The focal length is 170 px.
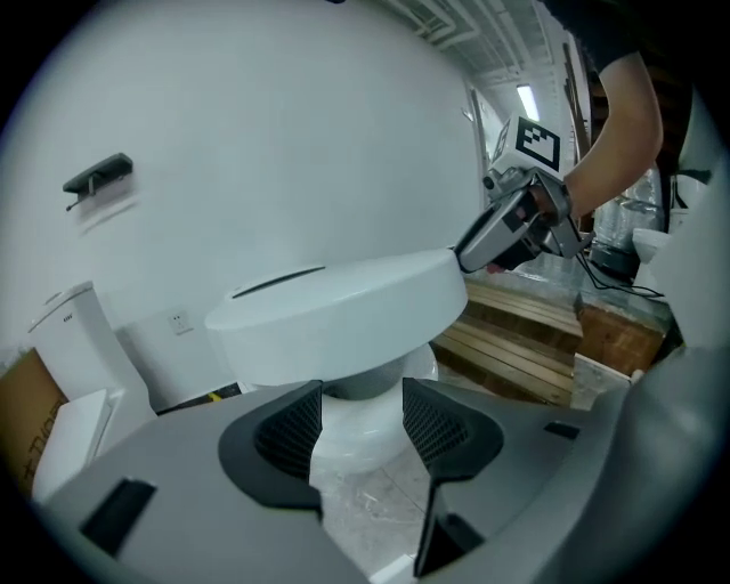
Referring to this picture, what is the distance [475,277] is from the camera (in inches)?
45.24

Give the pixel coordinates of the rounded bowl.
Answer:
[366, 429]

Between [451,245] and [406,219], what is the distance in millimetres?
619

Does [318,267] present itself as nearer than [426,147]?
Yes

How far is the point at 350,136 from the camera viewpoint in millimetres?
660

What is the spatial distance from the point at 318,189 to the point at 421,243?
75.7cm

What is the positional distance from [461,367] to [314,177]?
1038 mm

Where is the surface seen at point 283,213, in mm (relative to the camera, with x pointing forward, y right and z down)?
(612, -318, -315)

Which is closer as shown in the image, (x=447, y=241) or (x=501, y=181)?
(x=501, y=181)

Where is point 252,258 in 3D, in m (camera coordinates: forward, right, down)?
(0.589, -0.426, -0.134)

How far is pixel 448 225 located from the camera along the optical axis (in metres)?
1.283

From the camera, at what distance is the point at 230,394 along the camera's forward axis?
2.081ft

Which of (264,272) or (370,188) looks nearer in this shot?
(264,272)

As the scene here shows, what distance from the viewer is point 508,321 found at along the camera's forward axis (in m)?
0.720

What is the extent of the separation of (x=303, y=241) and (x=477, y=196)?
1.879 metres

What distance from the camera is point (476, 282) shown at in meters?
1.108

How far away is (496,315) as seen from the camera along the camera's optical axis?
0.772 m

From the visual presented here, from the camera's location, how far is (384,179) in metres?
0.834
